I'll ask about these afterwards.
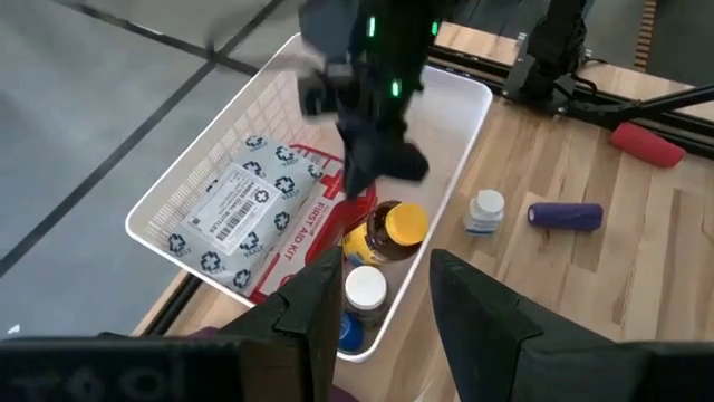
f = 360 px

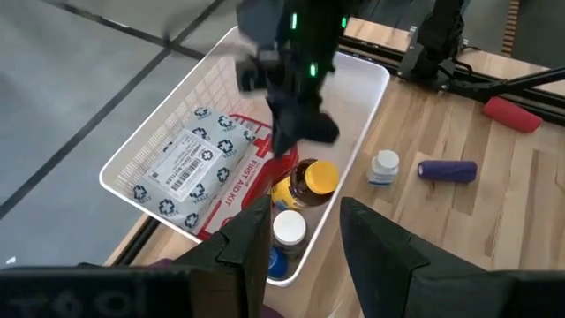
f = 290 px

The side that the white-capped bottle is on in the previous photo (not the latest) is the right.
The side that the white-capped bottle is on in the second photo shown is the right.
